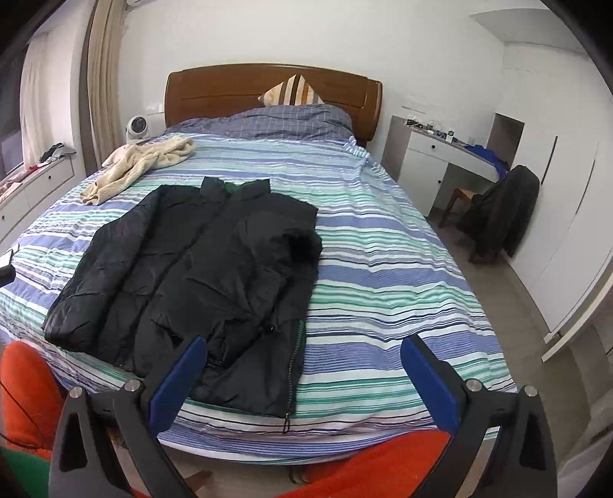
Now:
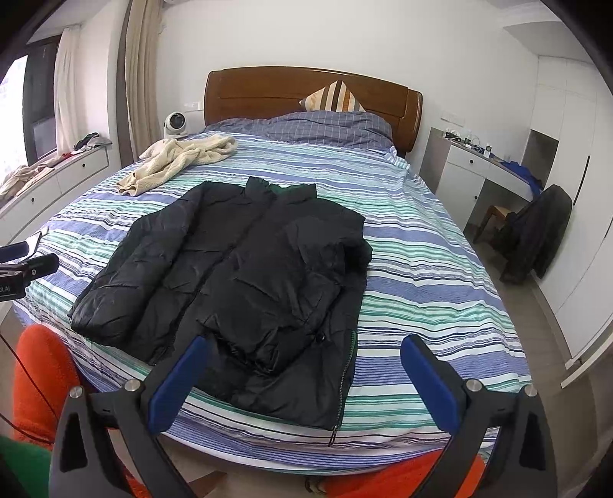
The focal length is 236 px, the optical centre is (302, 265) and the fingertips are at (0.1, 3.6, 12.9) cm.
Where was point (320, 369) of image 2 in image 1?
[269, 359]
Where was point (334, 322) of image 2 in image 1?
[281, 313]
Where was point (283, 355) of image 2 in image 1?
[232, 347]
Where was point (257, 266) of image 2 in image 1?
[208, 264]
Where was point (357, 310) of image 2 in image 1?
[307, 299]
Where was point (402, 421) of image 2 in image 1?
[361, 406]
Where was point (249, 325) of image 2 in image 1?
[200, 321]
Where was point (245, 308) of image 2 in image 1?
[194, 305]
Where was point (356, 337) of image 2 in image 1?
[304, 325]
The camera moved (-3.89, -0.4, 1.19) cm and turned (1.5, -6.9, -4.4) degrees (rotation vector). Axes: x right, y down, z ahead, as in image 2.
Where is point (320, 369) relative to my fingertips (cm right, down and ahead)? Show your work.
Same point in image 1: (269, 359)
Lens distortion: too large to triangulate
Depth: about 26.3 cm
Right of the camera: about 2.1 cm
Down from the camera: about 12.4 cm
From the fingertips = (right, down, depth) - fingertips = (2.1, 12.4, 26.3) - (0.1, 3.6, 12.9) = (2.0, 8.8, 13.4) cm
Between the fingers? no
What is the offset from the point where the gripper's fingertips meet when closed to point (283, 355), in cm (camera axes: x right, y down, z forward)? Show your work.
Same point in image 1: (232, 347)
Lens distortion: too large to triangulate
Depth: about 26.5 cm
Right of the camera: about -2.3 cm
Down from the camera: about 10.6 cm
From the fingertips = (right, down, depth) - fingertips = (-2.3, 10.6, 26.5) - (0.1, 3.6, 12.9) = (-2.4, 7.0, 13.6) cm
Between the fingers? no
